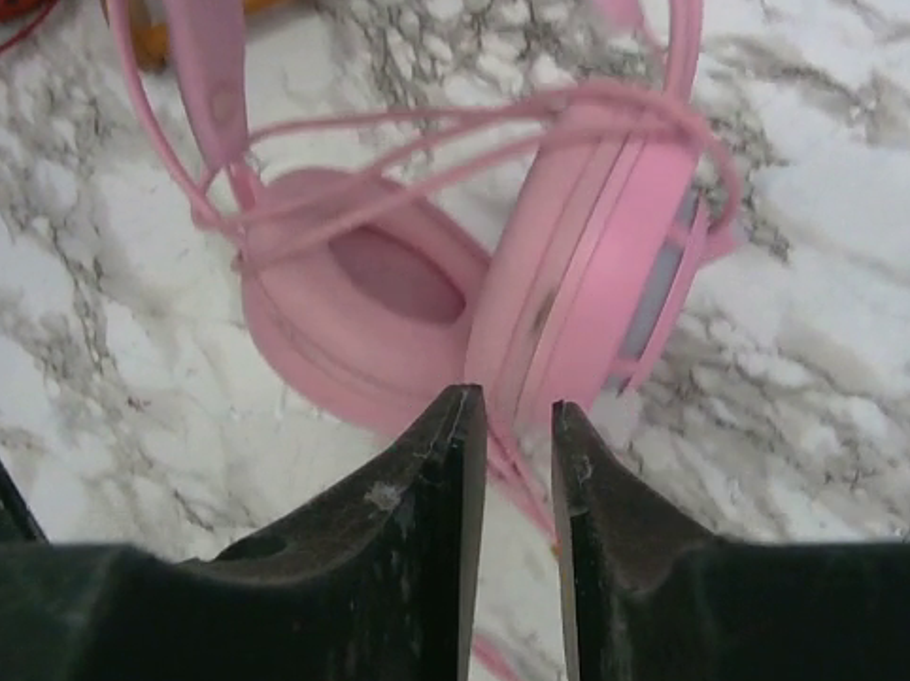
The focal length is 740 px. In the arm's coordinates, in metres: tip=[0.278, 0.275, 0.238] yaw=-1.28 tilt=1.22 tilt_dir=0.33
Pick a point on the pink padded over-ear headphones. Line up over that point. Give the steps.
Pink padded over-ear headphones: pixel (374, 306)
Spot straight below the gripper: (578, 519)
Error right in the picture ≈ -0.056 m
Error up in the picture ≈ 0.056 m
Picture right, in the arm's axes = (cos(yaw), sin(yaw)) = (cos(-1.28), sin(-1.28)) = (0.287, -0.958)
Picture up, in the arm's axes = (-sin(yaw), cos(yaw)) = (0.958, 0.287)
Move = error right × picture right + error up × picture up = -0.056 × (0.287, -0.958) + 0.056 × (0.958, 0.287) = (0.038, 0.070) m
Target = tip + move = (0.278, 0.275) + (0.038, 0.070) = (0.316, 0.345) m
Distance to move = √(0.038² + 0.070²) = 0.080 m
Already lined up (within 0.02 m)? 0.080 ≥ 0.02, so no
